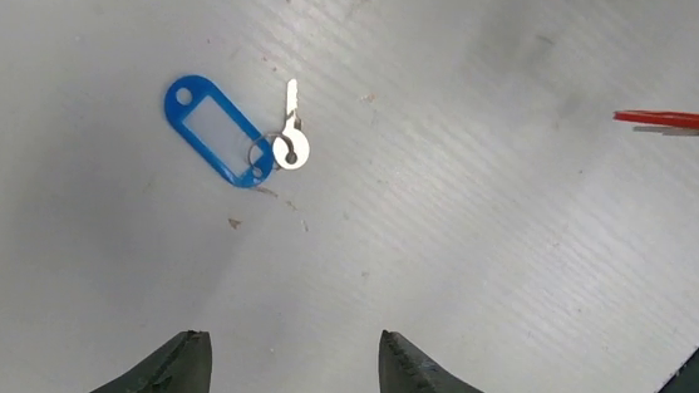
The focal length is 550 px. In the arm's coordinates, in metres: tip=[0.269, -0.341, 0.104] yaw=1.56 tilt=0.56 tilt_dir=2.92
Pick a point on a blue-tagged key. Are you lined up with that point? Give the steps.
Blue-tagged key: at (218, 129)
Where the gripper would land: (269, 255)
Error right in the image: about -0.019 m
Error up in the image: about 0.052 m
Image right, in the arm's axes = (cos(yaw), sin(yaw)) = (cos(1.56), sin(1.56)) = (0.011, 1.000)
Image up, in the arm's axes = (-sin(yaw), cos(yaw)) = (-1.000, 0.011)
Move = error right * image right + error up * image up = -0.019 * (0.011, 1.000) + 0.052 * (-1.000, 0.011) = (-0.052, -0.018) m
Target = tip + move = (0.269, -0.341) + (-0.052, -0.018) = (0.217, -0.359) m
Length of the move = sqrt((-0.052)^2 + (-0.018)^2) = 0.055 m
Lined up (within 0.02 m)? 0.055 >= 0.02, so no
